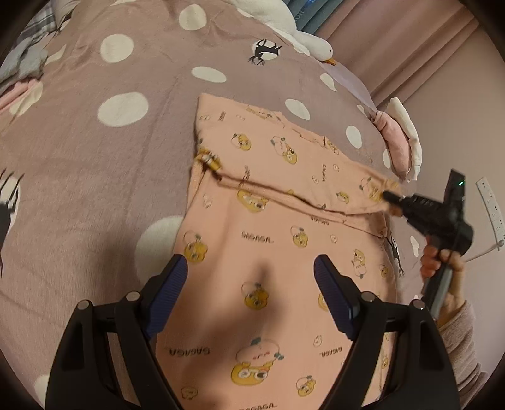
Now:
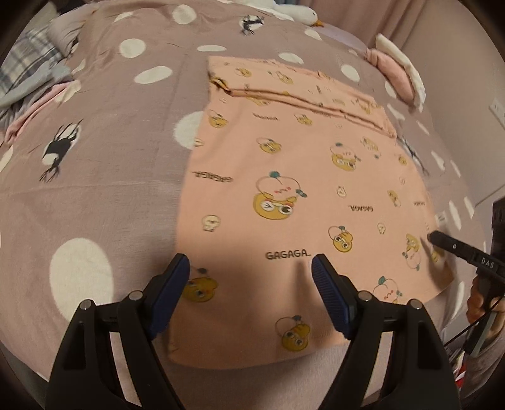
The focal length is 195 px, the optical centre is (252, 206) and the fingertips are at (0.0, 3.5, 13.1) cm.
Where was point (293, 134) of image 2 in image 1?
[284, 269]
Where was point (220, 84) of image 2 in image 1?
[210, 163]
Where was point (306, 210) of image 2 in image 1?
[280, 370]
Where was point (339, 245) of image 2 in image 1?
[302, 392]
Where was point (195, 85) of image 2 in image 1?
[173, 151]
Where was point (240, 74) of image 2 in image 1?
[237, 145]
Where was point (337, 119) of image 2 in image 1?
[335, 226]
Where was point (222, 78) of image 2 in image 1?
[213, 152]
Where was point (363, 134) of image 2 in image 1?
[355, 245]
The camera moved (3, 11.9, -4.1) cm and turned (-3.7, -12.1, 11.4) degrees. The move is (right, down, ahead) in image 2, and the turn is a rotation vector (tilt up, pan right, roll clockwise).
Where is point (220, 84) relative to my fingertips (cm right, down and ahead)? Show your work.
In image 1: (210, 163)
Lens distortion: too large to triangulate
Depth by eye ~ 22.5 cm
Right of the camera ~ -4.3 cm
Down from the camera ~ -16.7 cm
From the fingertips = (right, down, depth) - fingertips = (-4.3, -16.7, 22.5) - (0.0, 3.5, 13.1) = (-4.3, -20.2, 9.4) cm
Would the fingertips close on that exact spot? no
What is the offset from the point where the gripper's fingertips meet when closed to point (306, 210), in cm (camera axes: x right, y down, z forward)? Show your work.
In image 1: (280, 370)
Lens distortion: too large to triangulate
Depth by eye ~ 15.8 cm
Right of the camera = (x - centre x) * depth / focal length = (306 - 252) * 15.8 / 195 = 4.4 cm
Down from the camera = (y - centre y) * depth / focal length = (210 - 206) * 15.8 / 195 = 0.3 cm
From the fingertips = (right, down, depth) - fingertips = (4.4, 0.3, 15.8) - (0.0, 3.5, 13.1) = (4.4, -3.2, 2.7) cm
Would the fingertips close on that exact spot? no
